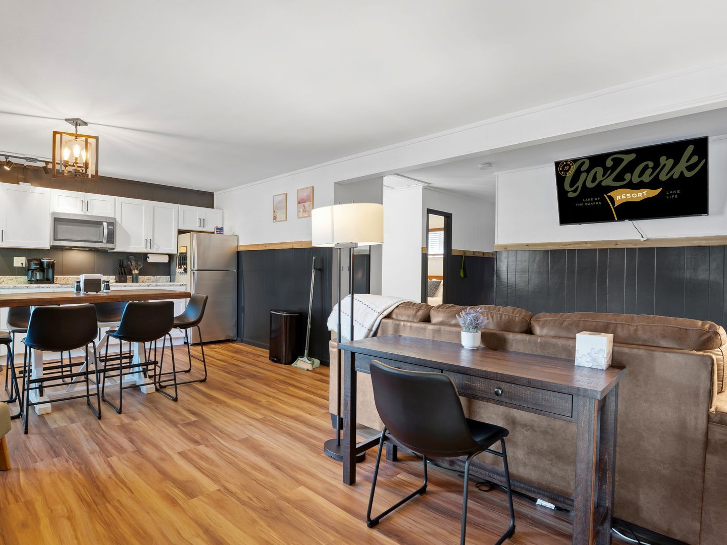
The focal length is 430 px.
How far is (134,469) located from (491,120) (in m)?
3.74

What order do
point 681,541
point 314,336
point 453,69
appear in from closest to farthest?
point 681,541
point 453,69
point 314,336

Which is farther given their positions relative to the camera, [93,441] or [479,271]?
[479,271]

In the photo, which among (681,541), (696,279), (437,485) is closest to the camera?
(681,541)

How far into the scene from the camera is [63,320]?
2950 mm

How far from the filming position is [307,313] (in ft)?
17.9

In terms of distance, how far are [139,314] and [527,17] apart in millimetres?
3347

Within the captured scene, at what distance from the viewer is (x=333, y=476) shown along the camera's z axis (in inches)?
96.3

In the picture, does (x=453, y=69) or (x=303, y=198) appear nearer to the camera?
(x=453, y=69)

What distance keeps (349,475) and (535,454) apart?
3.13 feet

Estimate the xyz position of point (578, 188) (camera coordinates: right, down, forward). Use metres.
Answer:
(2.23, -0.88, 4.74)

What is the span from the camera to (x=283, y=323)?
5.18 meters

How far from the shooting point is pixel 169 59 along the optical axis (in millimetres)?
2669

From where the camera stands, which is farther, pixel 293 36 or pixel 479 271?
pixel 479 271

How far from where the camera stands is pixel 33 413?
3191 millimetres

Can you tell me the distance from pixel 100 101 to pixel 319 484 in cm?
328

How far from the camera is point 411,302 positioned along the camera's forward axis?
295cm

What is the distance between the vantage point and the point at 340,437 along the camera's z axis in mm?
2817

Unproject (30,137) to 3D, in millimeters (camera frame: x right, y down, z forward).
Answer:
(-3403, -1384, 4108)

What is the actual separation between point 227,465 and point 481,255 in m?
6.21

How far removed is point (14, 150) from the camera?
4581mm

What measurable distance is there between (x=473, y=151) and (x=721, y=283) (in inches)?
98.0

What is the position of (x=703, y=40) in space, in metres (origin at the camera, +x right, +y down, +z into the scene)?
(1.91, -1.31, 2.62)
